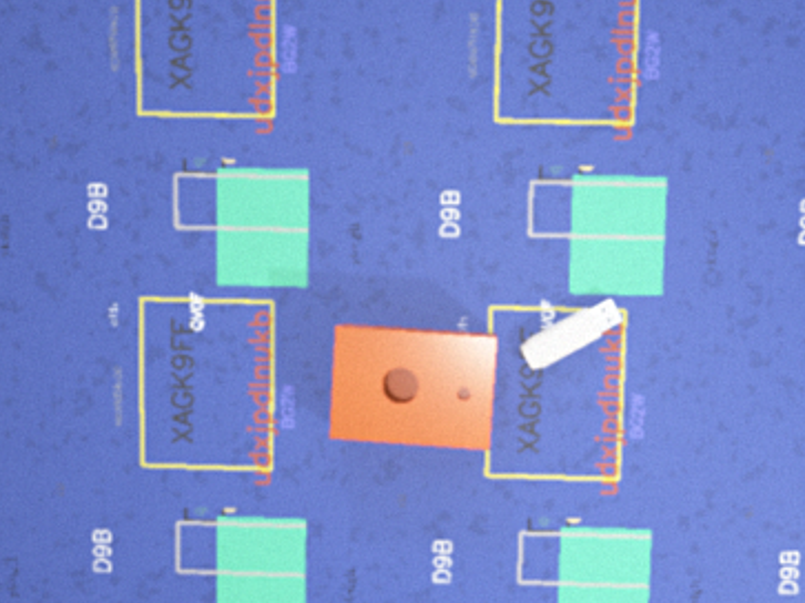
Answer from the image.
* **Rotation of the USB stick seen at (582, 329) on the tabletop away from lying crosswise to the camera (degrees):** 29
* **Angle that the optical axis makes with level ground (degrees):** 84
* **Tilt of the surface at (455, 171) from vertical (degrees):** 90
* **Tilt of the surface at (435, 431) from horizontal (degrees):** 0
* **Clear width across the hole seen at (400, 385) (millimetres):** 17
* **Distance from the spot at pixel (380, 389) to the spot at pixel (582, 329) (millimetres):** 99
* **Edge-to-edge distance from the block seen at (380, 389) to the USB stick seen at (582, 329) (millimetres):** 12
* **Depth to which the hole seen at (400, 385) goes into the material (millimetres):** 20
